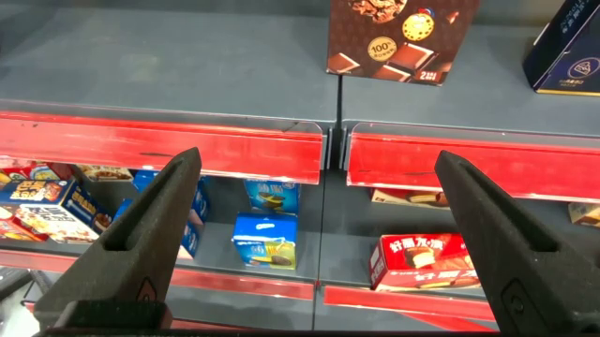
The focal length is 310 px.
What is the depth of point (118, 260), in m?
0.073
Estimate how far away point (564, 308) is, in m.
0.063
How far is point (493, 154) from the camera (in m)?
0.211
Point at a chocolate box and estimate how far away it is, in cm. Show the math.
Pixel: (403, 37)
Edge pixels: (328, 42), (462, 42)
Size in pixels = 462 - 328 = 134 px
True size ≈ 9.1 cm
Distance = focal length * true size / size in pixels = 310 * 9.1 / 134 = 21.1 cm
